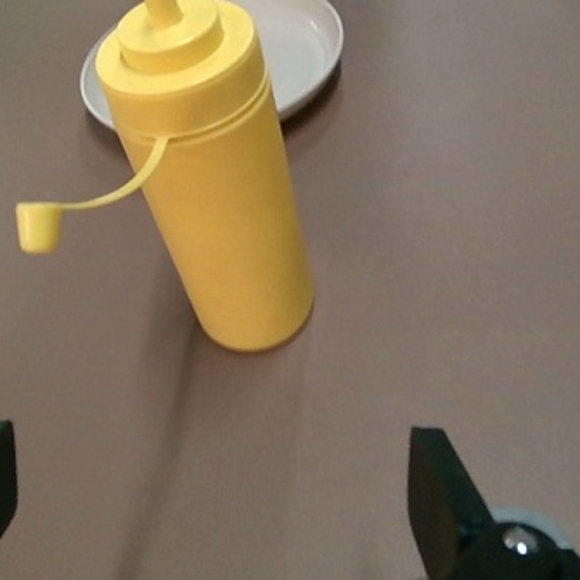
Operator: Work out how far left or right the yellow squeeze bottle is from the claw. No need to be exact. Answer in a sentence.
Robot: The lateral shift required before the jaws line up with the yellow squeeze bottle is 15 millimetres left.
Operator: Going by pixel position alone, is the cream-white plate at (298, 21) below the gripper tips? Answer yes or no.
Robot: No.
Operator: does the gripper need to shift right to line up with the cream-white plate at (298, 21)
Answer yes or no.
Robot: Yes
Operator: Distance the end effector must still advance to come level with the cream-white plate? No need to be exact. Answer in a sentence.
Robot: To be level with the cream-white plate, the gripper must still advance 384 millimetres.
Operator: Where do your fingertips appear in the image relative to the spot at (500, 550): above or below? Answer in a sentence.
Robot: In the image, the fingertips are above the spot at (500, 550).
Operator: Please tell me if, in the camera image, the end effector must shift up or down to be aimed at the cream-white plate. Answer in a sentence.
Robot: In the gripper's camera frame, the direction toward the cream-white plate is up.
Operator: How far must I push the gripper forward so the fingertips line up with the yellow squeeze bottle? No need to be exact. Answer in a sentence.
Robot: Counting only the direction the gripper points, the yellow squeeze bottle is ahead of the jaw tips by 74 millimetres.
